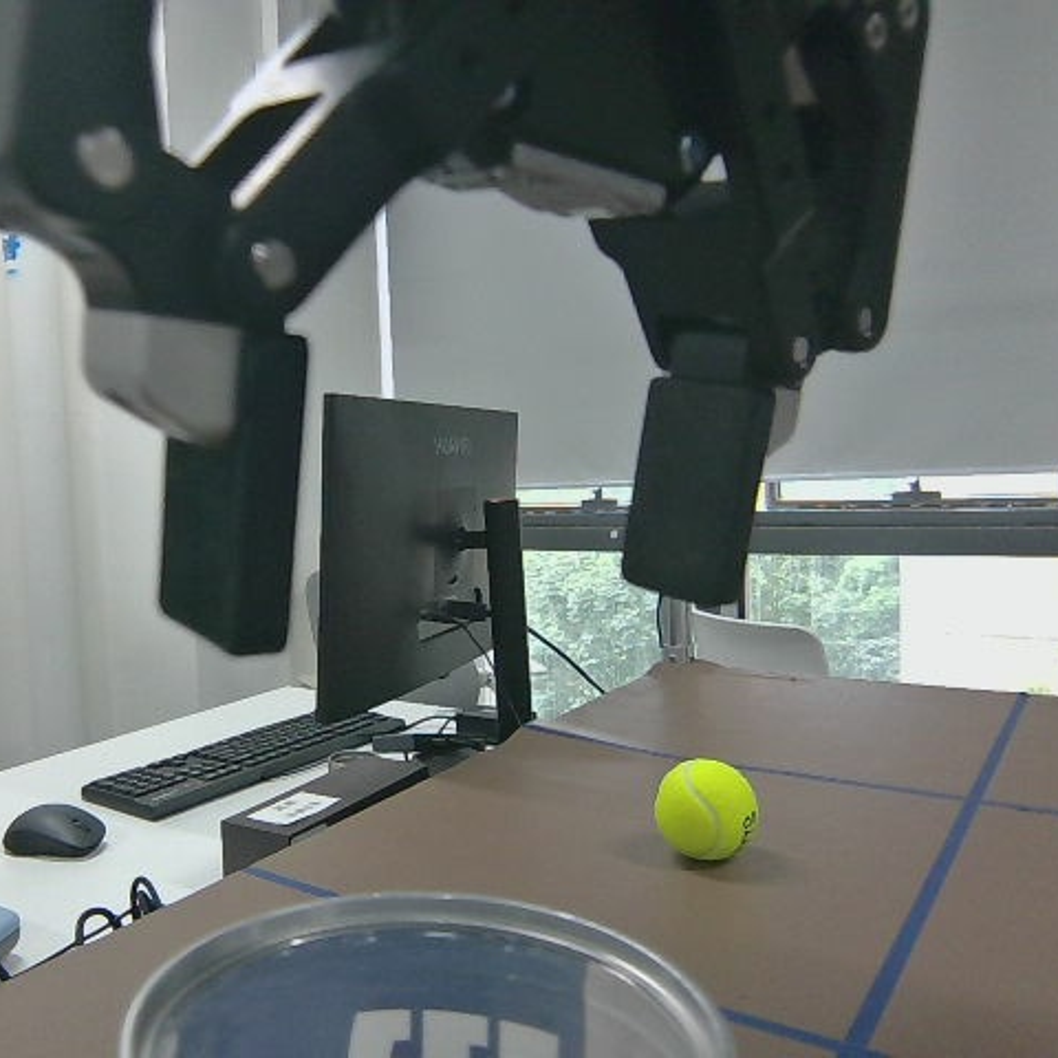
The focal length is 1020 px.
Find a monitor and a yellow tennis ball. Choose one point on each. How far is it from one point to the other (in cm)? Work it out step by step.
Monitor: pixel (422, 552), depth ~ 112.5 cm
Yellow tennis ball: pixel (706, 803), depth ~ 68.1 cm
Difference across the image ~ 23.4 cm
Depth difference = 112.5 - 68.1 = 44.4 cm
Straight-line distance = sqrt(difference across the image**2 + depth difference**2) = sqrt(23.4**2 + 44.4**2) = 50.2 cm
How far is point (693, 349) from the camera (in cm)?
17.9
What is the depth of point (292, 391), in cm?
12.0
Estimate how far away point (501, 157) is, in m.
0.128
